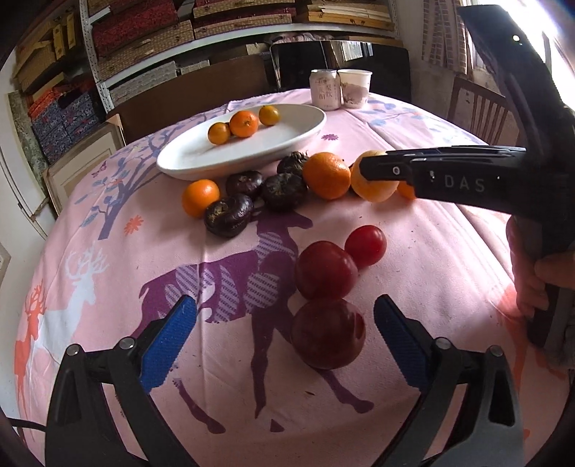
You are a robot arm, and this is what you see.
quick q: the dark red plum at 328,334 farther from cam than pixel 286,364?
no

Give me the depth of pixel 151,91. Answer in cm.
79.9 cm

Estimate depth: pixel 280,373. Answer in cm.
11.2 cm

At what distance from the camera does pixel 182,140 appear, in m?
0.330 m

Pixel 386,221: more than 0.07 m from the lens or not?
yes

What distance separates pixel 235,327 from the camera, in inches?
5.4 in

